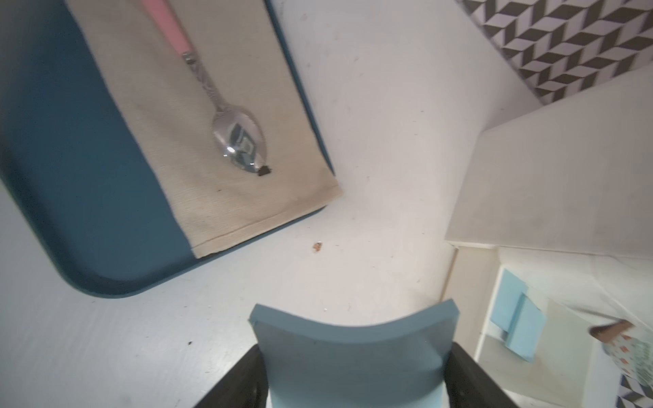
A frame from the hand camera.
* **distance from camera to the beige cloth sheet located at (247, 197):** 0.220 m.
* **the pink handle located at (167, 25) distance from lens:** 0.194 m.
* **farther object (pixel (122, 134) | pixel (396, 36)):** Pixel (396, 36).
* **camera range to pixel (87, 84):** 0.183 m.
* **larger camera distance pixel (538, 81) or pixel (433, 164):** Pixel (538, 81).
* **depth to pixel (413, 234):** 0.305 m.
